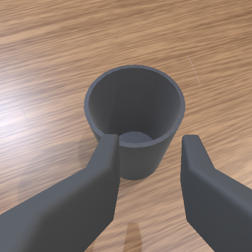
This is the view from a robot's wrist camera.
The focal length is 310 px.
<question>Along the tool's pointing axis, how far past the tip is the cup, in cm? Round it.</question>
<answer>14 cm.</answer>
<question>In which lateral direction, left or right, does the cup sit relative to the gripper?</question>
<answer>Left, that's it.</answer>
